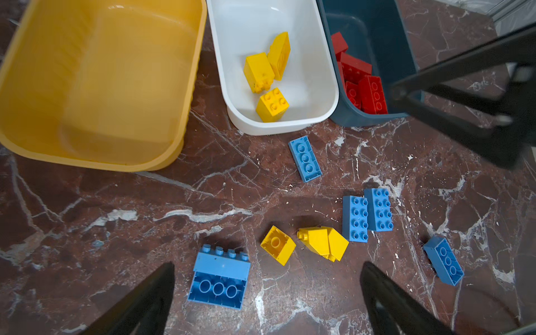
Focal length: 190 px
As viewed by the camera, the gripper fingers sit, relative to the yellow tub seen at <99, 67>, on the right.
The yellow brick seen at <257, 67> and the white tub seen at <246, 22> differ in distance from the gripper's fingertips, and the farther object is the white tub.
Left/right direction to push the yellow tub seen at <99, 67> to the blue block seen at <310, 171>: right.
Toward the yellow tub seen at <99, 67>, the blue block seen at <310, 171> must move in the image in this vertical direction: up.
